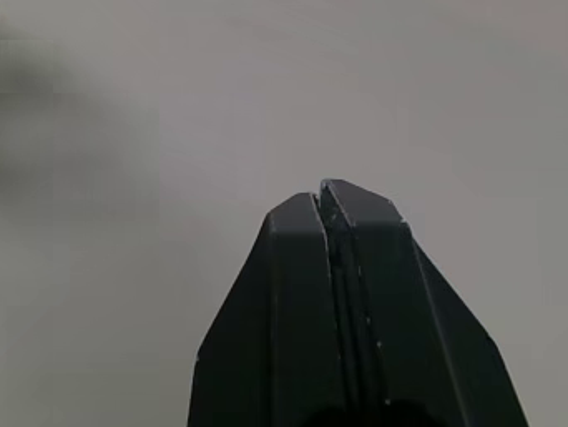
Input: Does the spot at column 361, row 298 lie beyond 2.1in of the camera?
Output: yes
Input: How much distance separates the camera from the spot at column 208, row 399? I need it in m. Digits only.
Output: 0.062
